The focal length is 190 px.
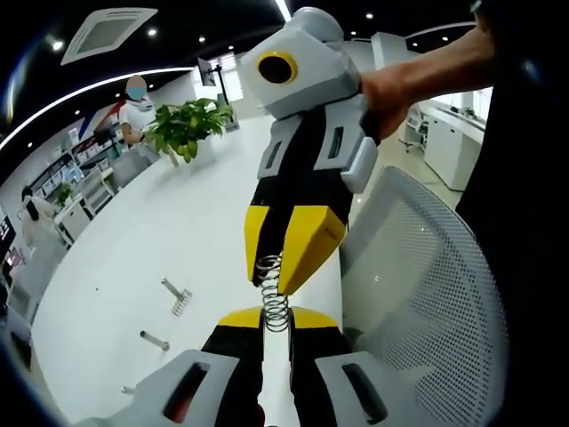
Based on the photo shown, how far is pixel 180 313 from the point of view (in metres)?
0.258

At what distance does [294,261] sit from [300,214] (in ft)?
0.076

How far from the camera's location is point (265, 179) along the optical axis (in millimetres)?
127

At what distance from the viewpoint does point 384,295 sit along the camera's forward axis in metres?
0.222

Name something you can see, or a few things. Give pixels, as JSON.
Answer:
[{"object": "held spring", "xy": [274, 296]}]

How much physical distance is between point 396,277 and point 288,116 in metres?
0.233

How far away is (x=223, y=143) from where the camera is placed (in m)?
1.025

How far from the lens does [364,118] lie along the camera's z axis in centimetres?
9.1

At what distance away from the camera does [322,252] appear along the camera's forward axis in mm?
91

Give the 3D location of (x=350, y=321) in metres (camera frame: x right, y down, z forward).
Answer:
(0.108, 0.151, 0.243)

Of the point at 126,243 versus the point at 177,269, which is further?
the point at 126,243

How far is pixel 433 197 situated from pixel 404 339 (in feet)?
0.571

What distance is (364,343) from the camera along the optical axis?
0.203m

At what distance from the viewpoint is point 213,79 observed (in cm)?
165.1

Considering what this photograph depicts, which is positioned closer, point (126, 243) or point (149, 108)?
point (126, 243)

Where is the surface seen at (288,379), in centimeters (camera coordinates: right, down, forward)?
(1.1, 19.3, 17.1)

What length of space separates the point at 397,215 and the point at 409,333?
0.156m

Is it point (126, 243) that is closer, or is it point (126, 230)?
point (126, 243)
